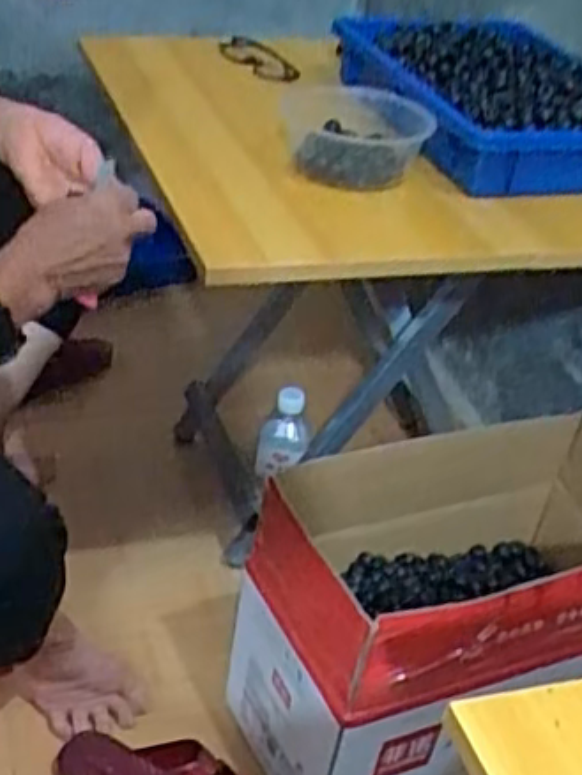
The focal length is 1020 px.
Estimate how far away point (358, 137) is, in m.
0.970
